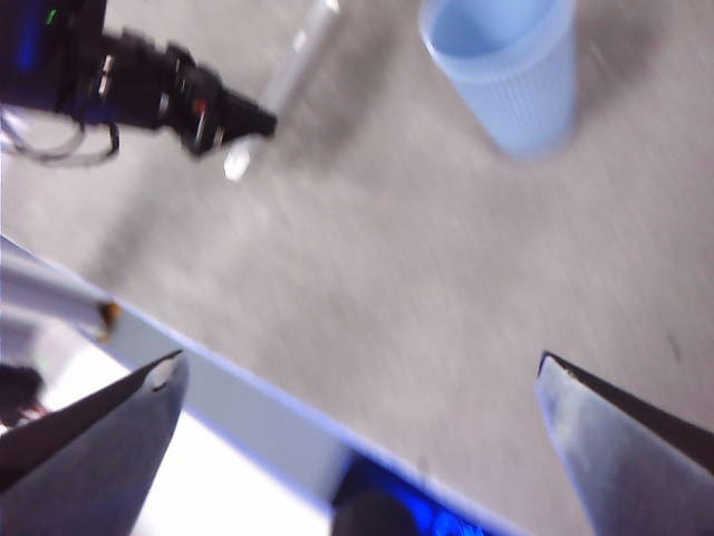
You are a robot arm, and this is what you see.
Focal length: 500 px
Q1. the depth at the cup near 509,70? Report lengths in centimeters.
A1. about 25.9 cm

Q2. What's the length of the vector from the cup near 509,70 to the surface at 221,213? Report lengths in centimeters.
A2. about 32.0 cm

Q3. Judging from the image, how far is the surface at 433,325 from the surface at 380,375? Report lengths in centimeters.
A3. about 5.1 cm

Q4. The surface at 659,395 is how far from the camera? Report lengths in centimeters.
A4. about 27.3 cm

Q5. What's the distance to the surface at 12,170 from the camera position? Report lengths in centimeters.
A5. about 74.2 cm

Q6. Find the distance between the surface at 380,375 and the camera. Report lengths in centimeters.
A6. about 35.5 cm

